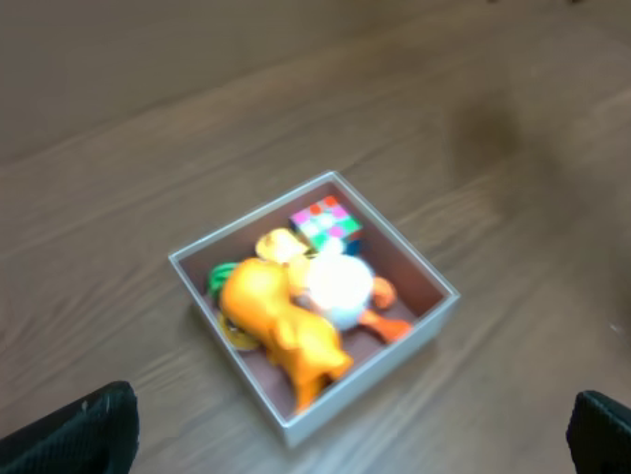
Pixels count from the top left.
Question: Measure the sideways offset of the orange toy at (297, 335) from the jaws.
Options: right by 4.9 centimeters | left by 4.9 centimeters
Answer: left by 4.9 centimeters

Question: How far forward, along the gripper's axis, is the orange toy at (297, 335) from the tips of the jaws?
Options: 23.8 centimeters | 49.7 centimeters
Answer: 23.8 centimeters

